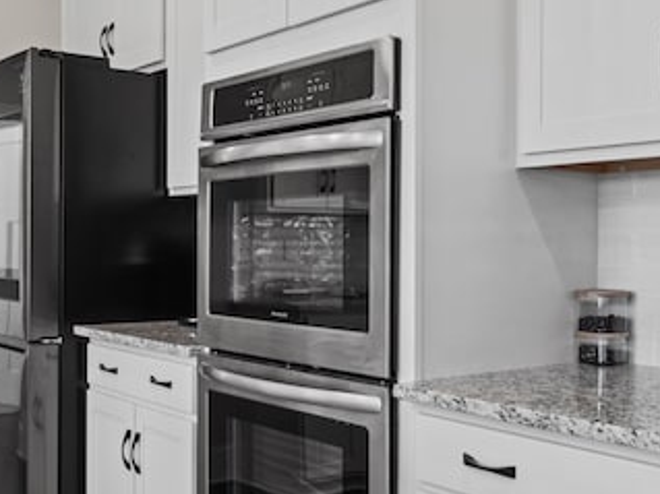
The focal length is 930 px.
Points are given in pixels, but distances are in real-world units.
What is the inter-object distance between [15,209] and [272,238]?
125 centimetres

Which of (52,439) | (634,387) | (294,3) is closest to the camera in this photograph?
(634,387)

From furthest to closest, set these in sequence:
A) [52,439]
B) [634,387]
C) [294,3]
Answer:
[52,439], [294,3], [634,387]

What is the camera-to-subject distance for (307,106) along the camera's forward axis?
218cm

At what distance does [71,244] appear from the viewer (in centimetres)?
311

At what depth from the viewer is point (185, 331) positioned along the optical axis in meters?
3.00

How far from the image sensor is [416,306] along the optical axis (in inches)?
76.4

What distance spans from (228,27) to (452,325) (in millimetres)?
1054

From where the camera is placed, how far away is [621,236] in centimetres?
229

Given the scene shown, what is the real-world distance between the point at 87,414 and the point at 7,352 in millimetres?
375

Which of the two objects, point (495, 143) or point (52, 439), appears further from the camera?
point (52, 439)

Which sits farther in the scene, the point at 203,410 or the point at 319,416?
the point at 203,410

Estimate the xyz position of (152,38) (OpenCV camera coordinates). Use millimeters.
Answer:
(-635, -746, 3323)

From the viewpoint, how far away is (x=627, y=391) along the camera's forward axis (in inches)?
73.7

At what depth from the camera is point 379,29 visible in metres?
2.05

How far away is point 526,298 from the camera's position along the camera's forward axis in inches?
85.2

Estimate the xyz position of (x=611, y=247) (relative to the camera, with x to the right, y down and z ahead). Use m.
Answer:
(0.70, 0.00, 2.31)

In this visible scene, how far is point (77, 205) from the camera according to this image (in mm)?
3118

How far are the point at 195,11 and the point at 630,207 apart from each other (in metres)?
1.61

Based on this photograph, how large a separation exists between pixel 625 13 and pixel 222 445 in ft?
4.74

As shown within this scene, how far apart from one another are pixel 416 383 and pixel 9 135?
6.31ft

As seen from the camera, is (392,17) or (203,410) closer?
(392,17)

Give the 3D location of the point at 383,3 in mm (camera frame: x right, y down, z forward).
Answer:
(118, -533, 2032)
